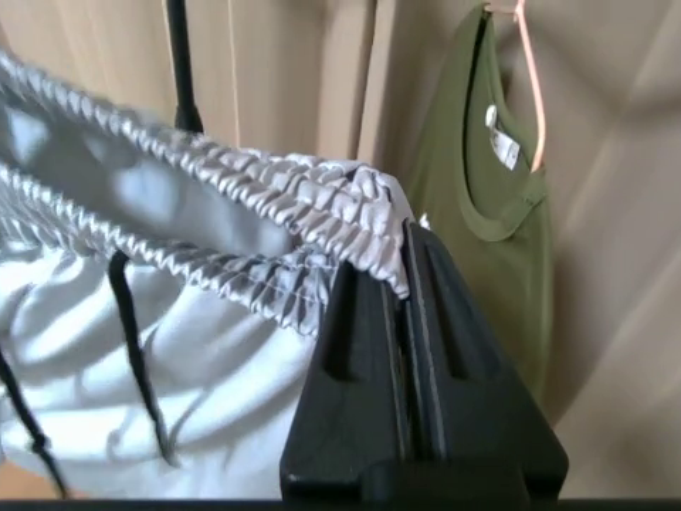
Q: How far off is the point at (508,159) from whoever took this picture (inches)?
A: about 11.8 in
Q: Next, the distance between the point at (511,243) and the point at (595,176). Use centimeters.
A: about 29.6 cm
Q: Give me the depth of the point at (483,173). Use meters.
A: about 0.339 m
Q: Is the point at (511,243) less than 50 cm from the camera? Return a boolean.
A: true
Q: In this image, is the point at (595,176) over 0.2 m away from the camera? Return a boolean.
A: true
